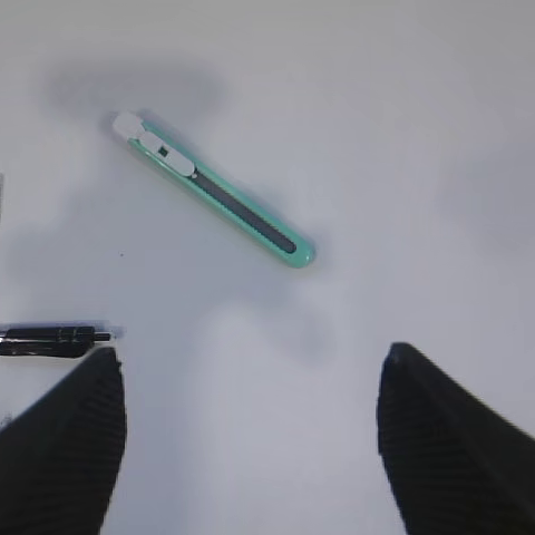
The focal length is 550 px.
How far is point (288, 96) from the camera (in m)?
0.308
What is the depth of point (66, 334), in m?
0.281
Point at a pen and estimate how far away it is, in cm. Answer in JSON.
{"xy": [57, 340], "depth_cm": 28.0}
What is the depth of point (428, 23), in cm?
31.4
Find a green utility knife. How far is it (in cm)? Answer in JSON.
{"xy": [146, 138], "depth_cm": 29.1}
